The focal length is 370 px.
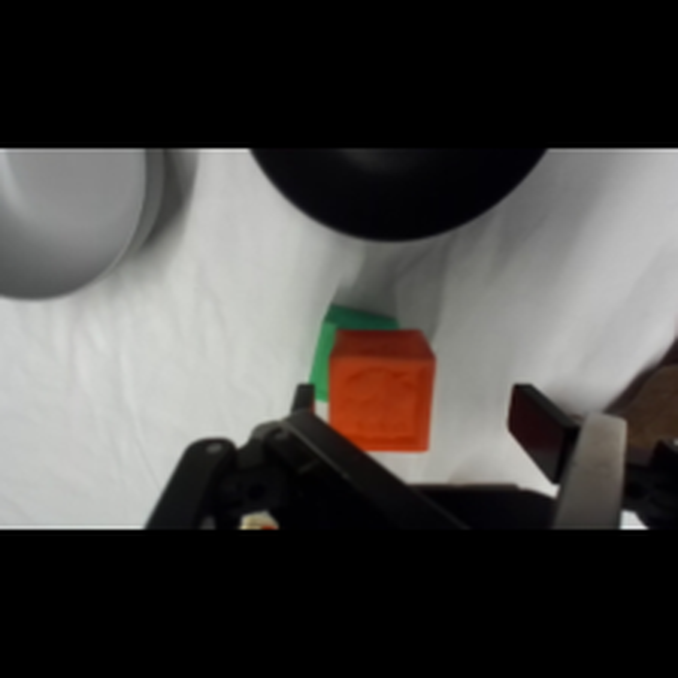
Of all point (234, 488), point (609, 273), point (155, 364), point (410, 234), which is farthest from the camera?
point (155, 364)

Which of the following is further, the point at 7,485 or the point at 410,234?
the point at 7,485

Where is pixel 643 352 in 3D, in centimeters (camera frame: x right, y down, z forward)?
(23.2, 0.7, 28.0)

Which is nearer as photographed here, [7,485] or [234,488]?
[234,488]

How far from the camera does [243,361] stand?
301 millimetres

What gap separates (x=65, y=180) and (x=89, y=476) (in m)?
0.262

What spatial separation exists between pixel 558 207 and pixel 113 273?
1.083ft

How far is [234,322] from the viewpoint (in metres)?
0.291

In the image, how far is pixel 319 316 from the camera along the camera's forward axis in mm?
285

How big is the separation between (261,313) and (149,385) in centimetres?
12.1

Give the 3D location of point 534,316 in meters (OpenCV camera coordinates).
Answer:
(0.146, -0.021, 0.276)

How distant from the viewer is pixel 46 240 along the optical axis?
10.67 inches

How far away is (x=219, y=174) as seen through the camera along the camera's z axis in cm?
25.7

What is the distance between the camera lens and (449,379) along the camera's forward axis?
0.969 ft

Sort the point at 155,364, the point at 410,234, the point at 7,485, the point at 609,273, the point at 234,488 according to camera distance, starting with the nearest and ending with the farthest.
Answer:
1. the point at 234,488
2. the point at 410,234
3. the point at 609,273
4. the point at 155,364
5. the point at 7,485

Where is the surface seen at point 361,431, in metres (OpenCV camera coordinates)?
(0.012, 0.049, 0.203)

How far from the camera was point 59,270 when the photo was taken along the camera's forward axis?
0.836 ft

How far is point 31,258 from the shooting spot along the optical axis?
260mm

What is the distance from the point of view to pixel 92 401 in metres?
0.321

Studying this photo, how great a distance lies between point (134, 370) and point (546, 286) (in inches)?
13.13

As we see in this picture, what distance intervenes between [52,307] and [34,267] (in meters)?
0.052

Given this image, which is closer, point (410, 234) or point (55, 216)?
point (410, 234)

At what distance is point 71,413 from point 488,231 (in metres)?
0.379
